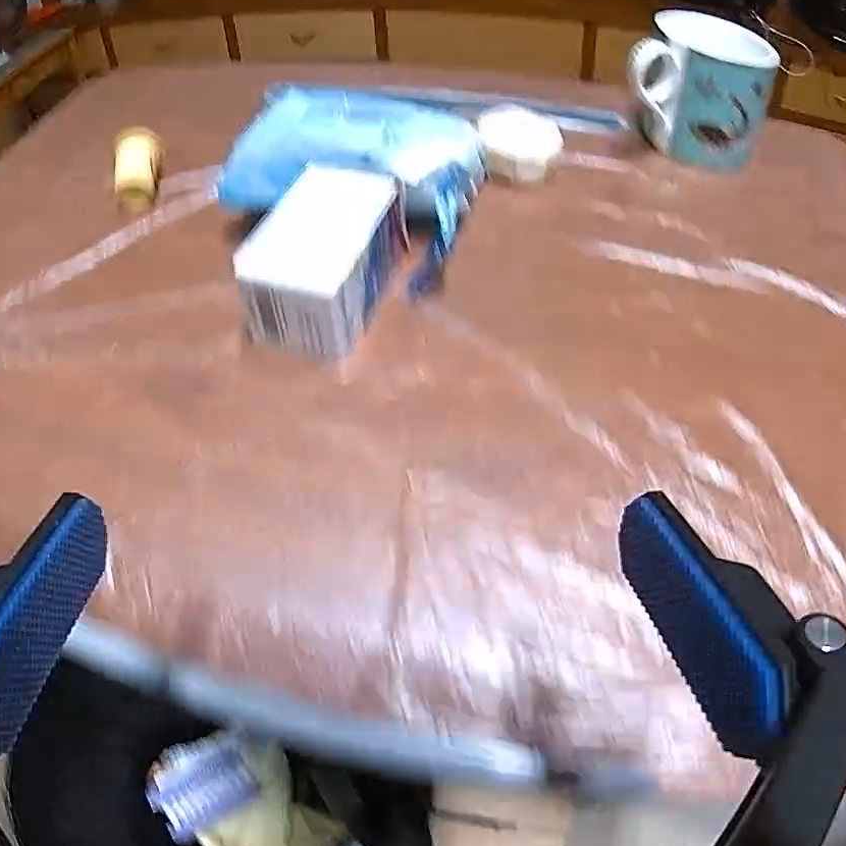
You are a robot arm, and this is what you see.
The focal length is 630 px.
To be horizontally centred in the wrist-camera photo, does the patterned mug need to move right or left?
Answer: left
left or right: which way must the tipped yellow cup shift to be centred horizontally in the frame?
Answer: right
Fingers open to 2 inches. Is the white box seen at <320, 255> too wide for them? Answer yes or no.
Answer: Yes.
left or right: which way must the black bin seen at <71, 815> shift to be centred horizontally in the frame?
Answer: right
